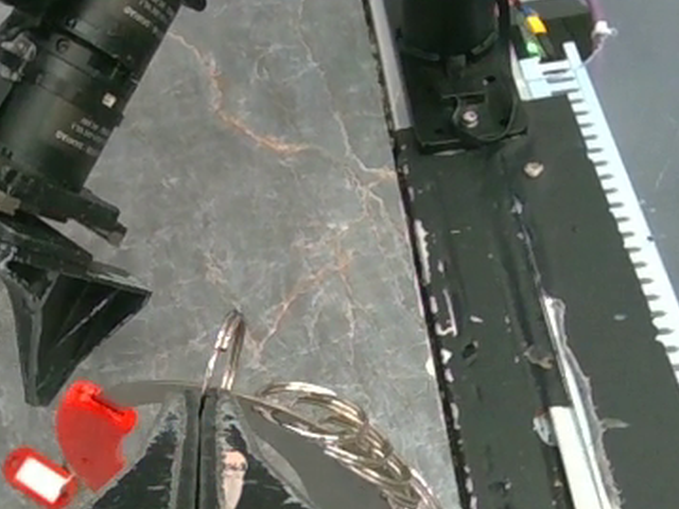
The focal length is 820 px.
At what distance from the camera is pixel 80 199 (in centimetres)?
33.3

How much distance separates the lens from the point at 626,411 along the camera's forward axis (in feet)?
1.416

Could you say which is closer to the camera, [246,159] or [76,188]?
[76,188]

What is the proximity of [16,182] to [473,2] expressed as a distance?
337 mm

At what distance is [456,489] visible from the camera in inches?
16.32

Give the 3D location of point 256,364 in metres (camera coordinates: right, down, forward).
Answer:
(-0.049, 0.063, 0.463)

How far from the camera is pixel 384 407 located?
0.442 metres

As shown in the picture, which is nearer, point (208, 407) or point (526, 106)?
point (208, 407)

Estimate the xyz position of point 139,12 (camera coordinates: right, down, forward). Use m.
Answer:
(-0.081, -0.097, 0.324)

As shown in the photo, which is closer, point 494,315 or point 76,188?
point 76,188

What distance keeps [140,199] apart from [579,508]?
32.5 centimetres

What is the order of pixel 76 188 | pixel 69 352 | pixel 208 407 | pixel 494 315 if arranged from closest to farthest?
pixel 208 407 → pixel 76 188 → pixel 69 352 → pixel 494 315

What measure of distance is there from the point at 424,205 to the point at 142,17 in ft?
0.799

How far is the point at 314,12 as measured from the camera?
2.104 feet

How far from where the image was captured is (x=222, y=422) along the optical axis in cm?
12.3

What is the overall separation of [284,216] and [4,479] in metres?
0.233

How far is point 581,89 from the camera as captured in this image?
1.867 feet

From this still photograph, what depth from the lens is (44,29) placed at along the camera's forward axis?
12.40 inches

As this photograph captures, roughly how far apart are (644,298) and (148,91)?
364mm

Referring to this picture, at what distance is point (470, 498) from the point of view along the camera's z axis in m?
0.413

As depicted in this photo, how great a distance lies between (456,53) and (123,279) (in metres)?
0.306

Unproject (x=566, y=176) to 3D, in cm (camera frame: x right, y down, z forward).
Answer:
(13.3, -4.6, 52.3)

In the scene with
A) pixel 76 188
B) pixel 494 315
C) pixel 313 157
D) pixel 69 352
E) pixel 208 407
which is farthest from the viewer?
pixel 313 157
